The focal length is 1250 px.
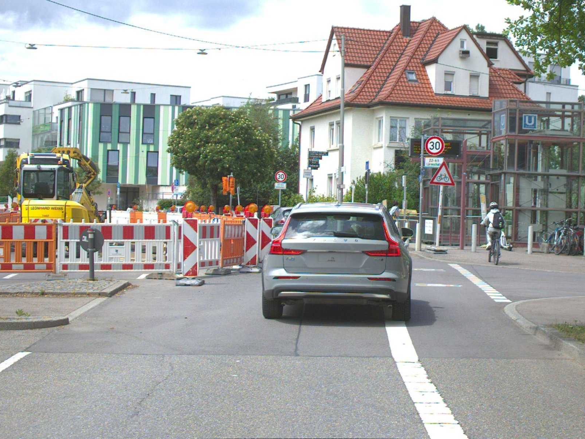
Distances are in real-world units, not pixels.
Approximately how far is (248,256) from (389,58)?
49504 millimetres

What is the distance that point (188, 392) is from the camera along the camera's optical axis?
9.85 metres

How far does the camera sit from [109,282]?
68.8 feet

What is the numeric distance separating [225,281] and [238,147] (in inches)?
1970

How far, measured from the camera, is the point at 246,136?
73.0 metres

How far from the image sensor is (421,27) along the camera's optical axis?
3057 inches

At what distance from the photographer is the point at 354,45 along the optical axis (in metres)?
62.6

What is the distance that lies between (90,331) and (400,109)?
57.8 meters

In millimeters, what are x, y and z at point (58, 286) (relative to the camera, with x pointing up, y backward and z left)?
(-1060, -19934, 3717)

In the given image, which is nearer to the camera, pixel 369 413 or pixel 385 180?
pixel 369 413

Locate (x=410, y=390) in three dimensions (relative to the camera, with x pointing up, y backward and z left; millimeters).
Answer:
(-1370, -10100, -953)

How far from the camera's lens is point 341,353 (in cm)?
1237

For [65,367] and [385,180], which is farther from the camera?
[385,180]

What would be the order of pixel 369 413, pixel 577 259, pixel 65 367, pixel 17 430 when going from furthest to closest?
1. pixel 577 259
2. pixel 65 367
3. pixel 369 413
4. pixel 17 430

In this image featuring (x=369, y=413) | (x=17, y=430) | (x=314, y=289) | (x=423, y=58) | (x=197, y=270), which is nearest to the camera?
(x=17, y=430)

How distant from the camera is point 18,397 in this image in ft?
31.3

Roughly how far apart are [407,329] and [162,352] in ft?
11.8

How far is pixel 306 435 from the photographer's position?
26.8ft

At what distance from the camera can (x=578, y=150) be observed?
42278 millimetres

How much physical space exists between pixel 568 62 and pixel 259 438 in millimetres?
9109

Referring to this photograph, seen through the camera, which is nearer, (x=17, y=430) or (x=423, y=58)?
(x=17, y=430)

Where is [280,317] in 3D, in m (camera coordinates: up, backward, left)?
(-1.19, -15.34, 0.15)

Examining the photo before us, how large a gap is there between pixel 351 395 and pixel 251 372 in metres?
1.46
